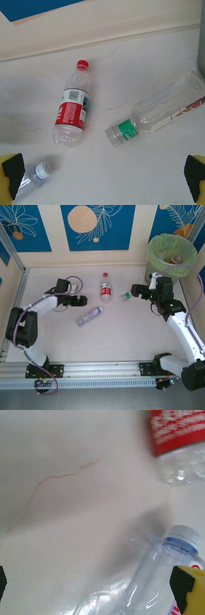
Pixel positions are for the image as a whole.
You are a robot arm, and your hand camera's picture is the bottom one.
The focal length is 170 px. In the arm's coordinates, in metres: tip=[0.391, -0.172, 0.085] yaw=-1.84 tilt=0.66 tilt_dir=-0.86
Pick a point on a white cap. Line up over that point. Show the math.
White cap: pixel (185, 535)
Spot straight below the gripper: (57, 555)
Error right in the picture ≈ 0.128 m
Error up in the picture ≈ 0.016 m
Picture right, in the arm's axes = (cos(yaw), sin(yaw)) = (cos(-1.84), sin(-1.84)) = (-0.266, -0.964)
Picture up, in the arm's axes = (-sin(yaw), cos(yaw)) = (0.964, -0.266)
Move = error right × picture right + error up × picture up = 0.128 × (-0.266, -0.964) + 0.016 × (0.964, -0.266) = (-0.019, -0.128) m
Target = tip + move = (0.391, -0.172) + (-0.019, -0.128) = (0.372, -0.300) m
Distance to move = √((-0.019)² + (-0.128)²) = 0.129 m
Already lined up (within 0.02 m)? 0.129 ≥ 0.02, so no
